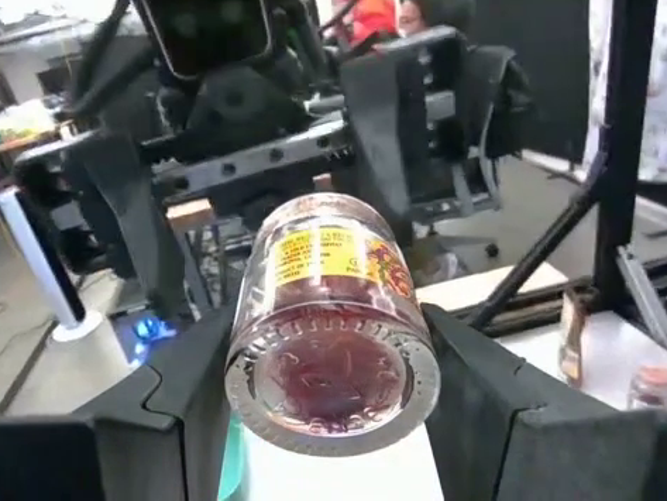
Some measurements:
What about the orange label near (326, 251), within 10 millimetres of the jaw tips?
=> No
